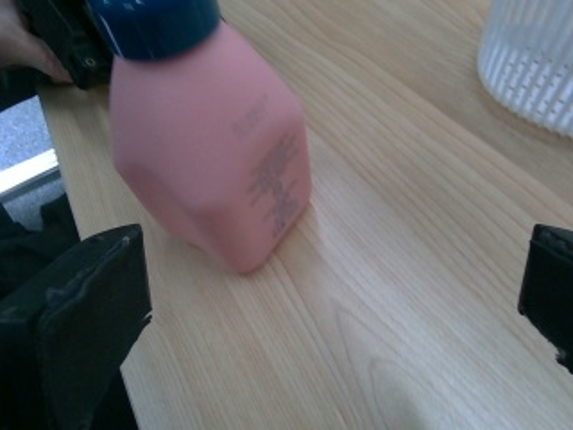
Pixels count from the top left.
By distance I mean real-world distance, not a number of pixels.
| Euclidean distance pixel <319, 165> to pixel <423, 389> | 13.3 cm. |
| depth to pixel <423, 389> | 15.9 cm. |
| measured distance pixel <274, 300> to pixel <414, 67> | 19.6 cm. |
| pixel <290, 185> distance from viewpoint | 18.2 cm. |
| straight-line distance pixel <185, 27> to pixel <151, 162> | 5.0 cm. |
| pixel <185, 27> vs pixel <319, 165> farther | Pixel <319, 165>. |
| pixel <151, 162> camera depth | 14.4 cm. |
